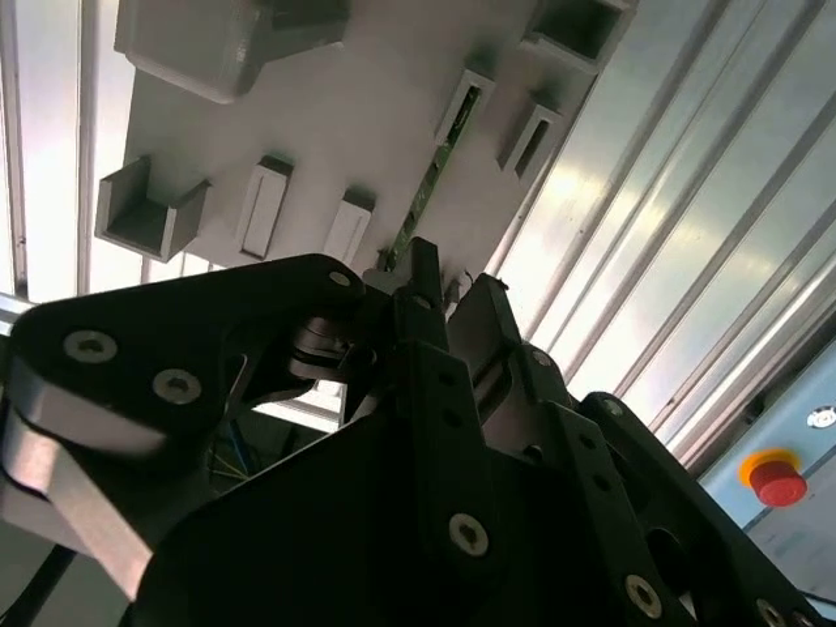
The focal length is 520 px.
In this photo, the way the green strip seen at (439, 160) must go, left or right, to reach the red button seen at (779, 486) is right.
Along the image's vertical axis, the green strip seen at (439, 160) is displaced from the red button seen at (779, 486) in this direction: up.
